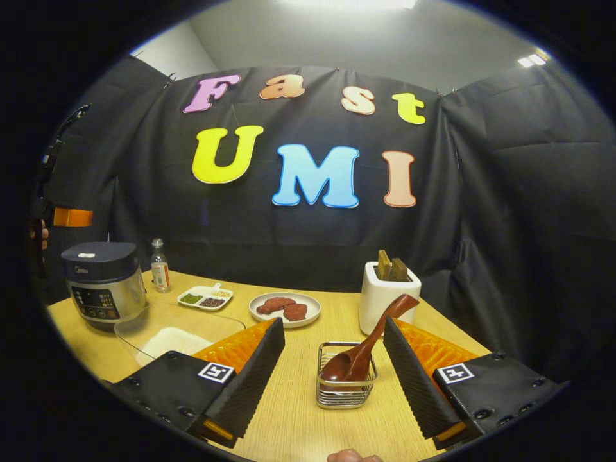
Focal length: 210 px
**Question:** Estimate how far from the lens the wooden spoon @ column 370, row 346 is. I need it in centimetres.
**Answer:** 23.0

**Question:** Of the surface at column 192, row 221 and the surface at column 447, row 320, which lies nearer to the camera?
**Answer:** surface at column 447, row 320

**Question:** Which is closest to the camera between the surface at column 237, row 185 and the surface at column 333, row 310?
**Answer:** surface at column 333, row 310

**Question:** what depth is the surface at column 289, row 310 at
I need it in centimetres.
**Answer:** 52.5

